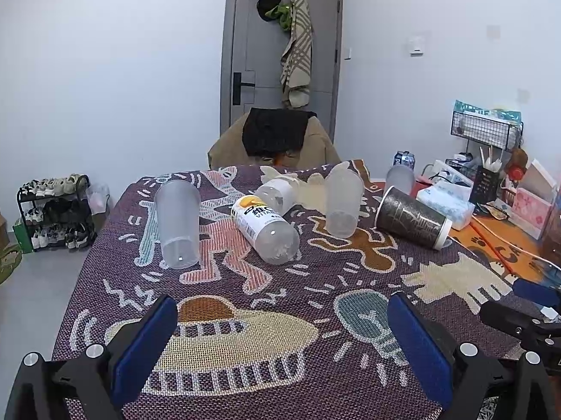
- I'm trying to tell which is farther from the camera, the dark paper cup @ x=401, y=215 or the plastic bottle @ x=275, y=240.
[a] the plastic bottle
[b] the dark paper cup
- b
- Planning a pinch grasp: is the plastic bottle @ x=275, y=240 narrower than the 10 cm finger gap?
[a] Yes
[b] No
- a
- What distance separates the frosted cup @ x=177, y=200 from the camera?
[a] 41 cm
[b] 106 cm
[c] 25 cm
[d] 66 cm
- a
